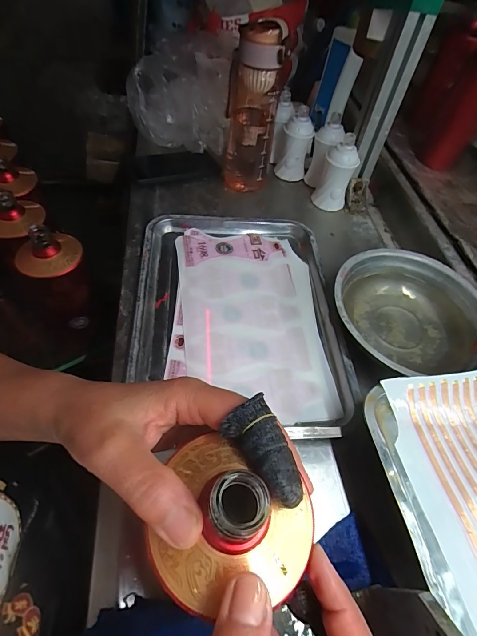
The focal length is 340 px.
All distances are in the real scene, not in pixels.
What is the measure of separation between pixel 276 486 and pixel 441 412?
10.29 inches

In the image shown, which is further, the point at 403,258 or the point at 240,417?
the point at 403,258

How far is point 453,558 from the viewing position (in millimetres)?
274

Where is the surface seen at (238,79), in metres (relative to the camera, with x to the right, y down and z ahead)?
(0.000, -0.352, 0.510)

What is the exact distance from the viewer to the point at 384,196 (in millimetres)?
671

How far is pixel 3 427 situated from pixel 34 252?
25.9 centimetres

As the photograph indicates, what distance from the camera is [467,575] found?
269mm

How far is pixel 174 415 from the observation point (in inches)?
7.54

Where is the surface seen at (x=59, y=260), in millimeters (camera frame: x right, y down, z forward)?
(-225, -72, 434)

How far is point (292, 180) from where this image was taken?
0.670m

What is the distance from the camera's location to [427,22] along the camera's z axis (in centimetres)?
44.0

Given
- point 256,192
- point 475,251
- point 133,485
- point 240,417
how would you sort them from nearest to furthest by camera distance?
point 133,485, point 240,417, point 475,251, point 256,192

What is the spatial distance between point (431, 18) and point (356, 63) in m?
0.271

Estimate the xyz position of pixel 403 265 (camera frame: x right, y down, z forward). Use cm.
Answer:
(23.4, -7.4, 48.9)

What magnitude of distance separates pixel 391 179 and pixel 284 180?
200 millimetres

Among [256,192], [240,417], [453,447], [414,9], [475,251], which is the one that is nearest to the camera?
[240,417]

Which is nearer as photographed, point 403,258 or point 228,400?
point 228,400

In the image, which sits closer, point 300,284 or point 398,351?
point 398,351

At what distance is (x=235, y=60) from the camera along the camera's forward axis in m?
0.493

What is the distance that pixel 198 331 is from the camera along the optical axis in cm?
43.0

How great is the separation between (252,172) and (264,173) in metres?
0.021

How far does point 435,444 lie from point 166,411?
278 mm

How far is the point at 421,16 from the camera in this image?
1.435 feet
